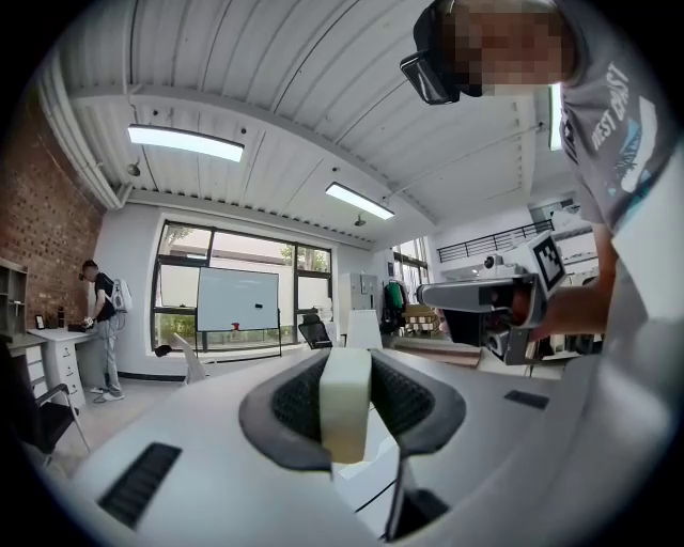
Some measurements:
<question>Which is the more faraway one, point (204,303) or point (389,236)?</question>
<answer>Point (389,236).</answer>
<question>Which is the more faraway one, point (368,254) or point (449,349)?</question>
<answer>Point (368,254).</answer>
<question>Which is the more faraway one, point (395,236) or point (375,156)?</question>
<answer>Point (395,236).</answer>
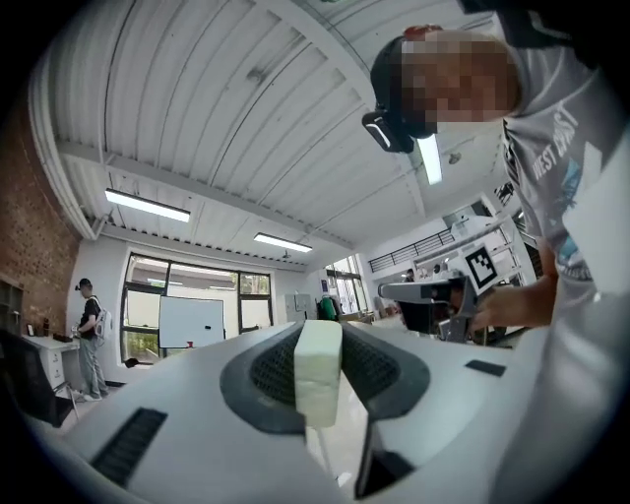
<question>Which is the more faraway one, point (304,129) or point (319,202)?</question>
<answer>Point (319,202).</answer>
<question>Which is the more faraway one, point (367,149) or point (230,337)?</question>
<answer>Point (230,337).</answer>
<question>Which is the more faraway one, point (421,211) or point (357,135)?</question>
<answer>Point (421,211).</answer>
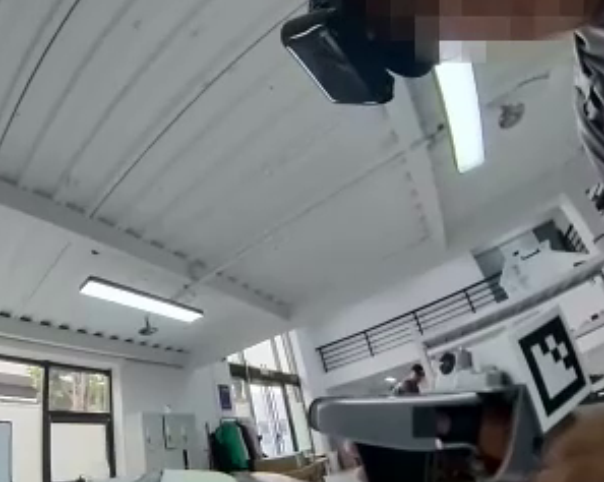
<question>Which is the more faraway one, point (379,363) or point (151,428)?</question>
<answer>Point (379,363).</answer>
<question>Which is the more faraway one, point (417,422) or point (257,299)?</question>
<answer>Point (257,299).</answer>
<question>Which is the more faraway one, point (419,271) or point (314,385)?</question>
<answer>Point (314,385).</answer>
